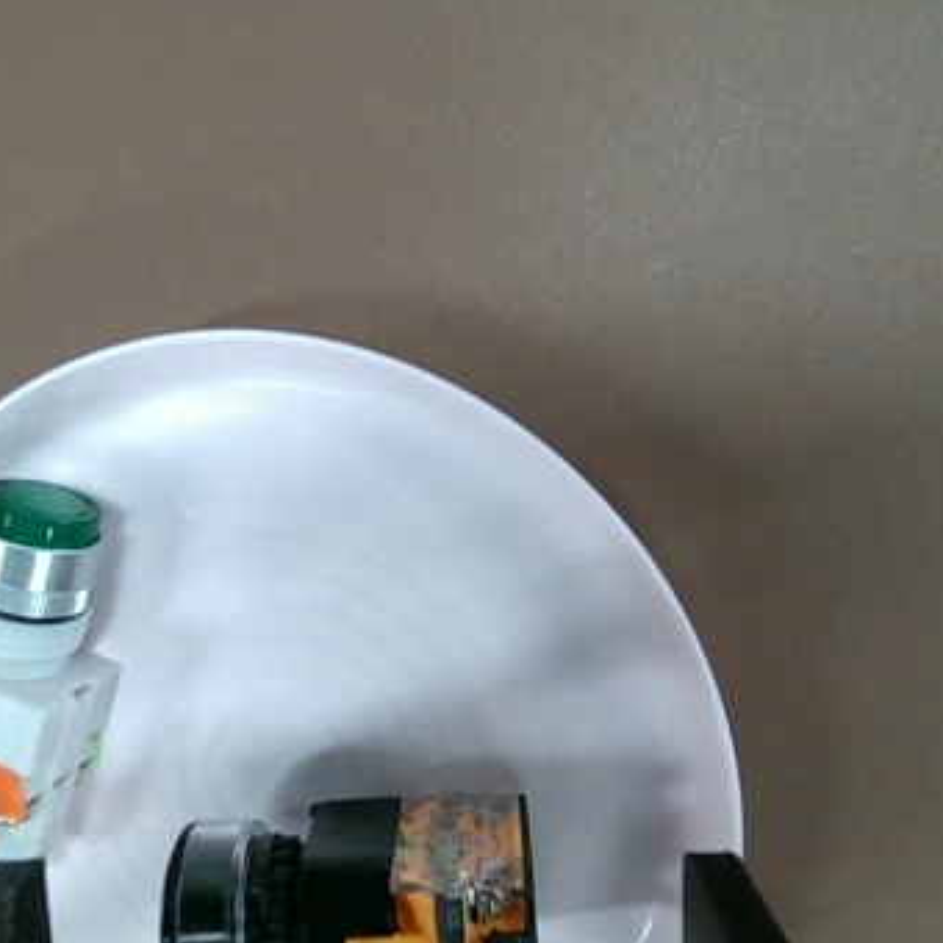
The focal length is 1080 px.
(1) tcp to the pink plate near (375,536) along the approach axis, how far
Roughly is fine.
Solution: About 2 in.
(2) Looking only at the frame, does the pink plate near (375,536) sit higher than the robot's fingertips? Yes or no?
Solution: Yes.
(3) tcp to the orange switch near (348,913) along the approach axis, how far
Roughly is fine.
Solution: About 1 in.
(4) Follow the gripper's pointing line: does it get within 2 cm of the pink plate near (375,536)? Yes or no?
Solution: No.
